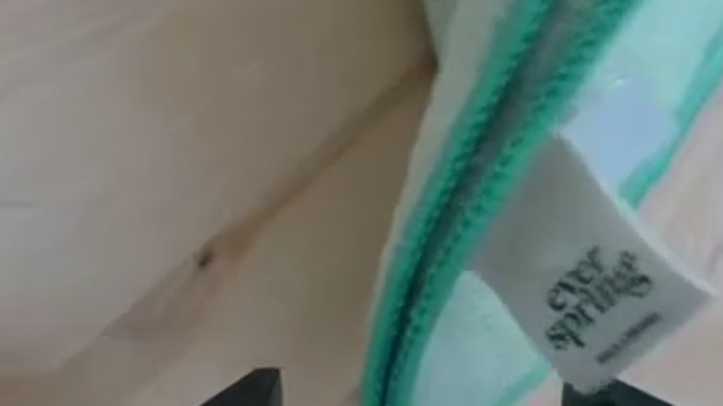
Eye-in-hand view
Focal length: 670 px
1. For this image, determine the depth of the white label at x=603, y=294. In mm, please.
Looks like 83 mm.
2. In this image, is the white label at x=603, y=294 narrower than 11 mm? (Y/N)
N
